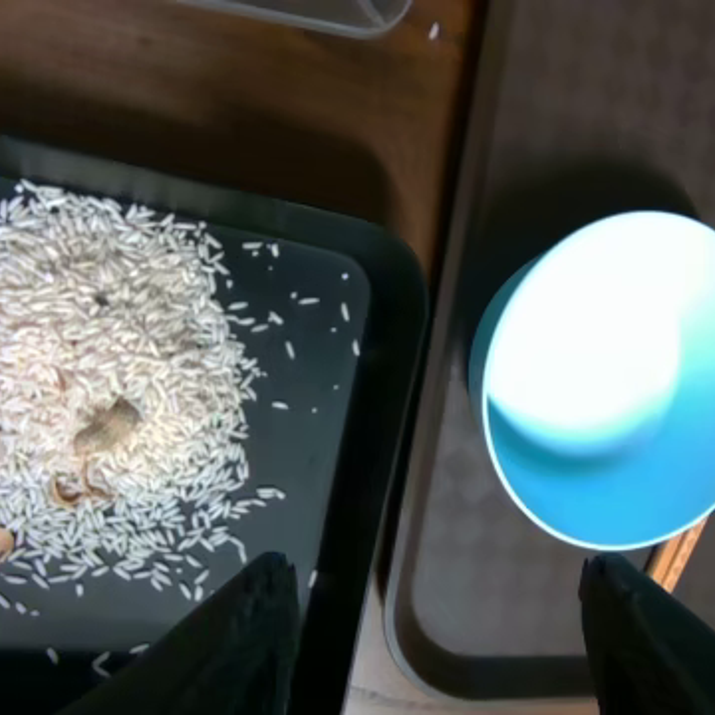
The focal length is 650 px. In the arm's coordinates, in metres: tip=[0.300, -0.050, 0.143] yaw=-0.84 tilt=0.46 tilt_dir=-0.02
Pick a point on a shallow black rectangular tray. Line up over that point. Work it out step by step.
Shallow black rectangular tray: at (326, 447)
Where the gripper would land: (303, 400)
Gap right in the image ~ 0.009 m
Gap up in the image ~ -0.019 m
Image right, in the arm's axes = (cos(yaw), sin(yaw)) = (cos(-0.84), sin(-0.84)) = (0.667, -0.745)
Image up, in the arm's axes = (-sin(yaw), cos(yaw)) = (0.745, 0.667)
Move = gap right * image right + gap up * image up = 0.009 * (0.667, -0.745) + (-0.019) * (0.745, 0.667) = (-0.008, -0.019) m
Target = tip + move = (0.300, -0.050) + (-0.008, -0.019) = (0.292, -0.069) m
Distance to move = sqrt((-0.008)**2 + (-0.019)**2) = 0.021 m
Lined up already (within 0.02 m)? 0.021 >= 0.02, so no
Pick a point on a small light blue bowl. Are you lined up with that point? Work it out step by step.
Small light blue bowl: at (622, 376)
Where the gripper would land: (303, 400)
Gap right in the image ~ 0.130 m
Gap up in the image ~ 0.006 m
Image right, in the arm's axes = (cos(yaw), sin(yaw)) = (cos(-0.84), sin(-0.84)) = (0.667, -0.745)
Image up, in the arm's axes = (-sin(yaw), cos(yaw)) = (0.745, 0.667)
Move = gap right * image right + gap up * image up = 0.130 * (0.667, -0.745) + 0.006 * (0.745, 0.667) = (0.091, -0.093) m
Target = tip + move = (0.300, -0.050) + (0.091, -0.093) = (0.391, -0.143) m
Distance to move = sqrt(0.091**2 + (-0.093)**2) = 0.130 m
Lined up (within 0.02 m)? 0.130 >= 0.02, so no
